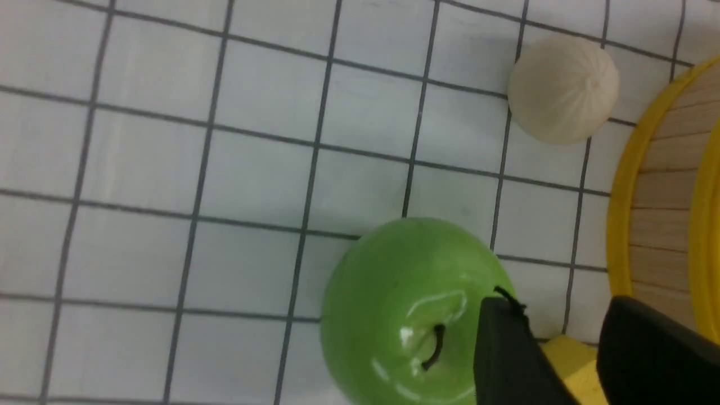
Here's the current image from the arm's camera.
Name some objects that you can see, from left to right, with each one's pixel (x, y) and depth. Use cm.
- green apple: [400, 311], 17.4 cm
- white garlic bulb: [562, 89], 23.1 cm
- yellow wooden basket: [663, 233], 24.1 cm

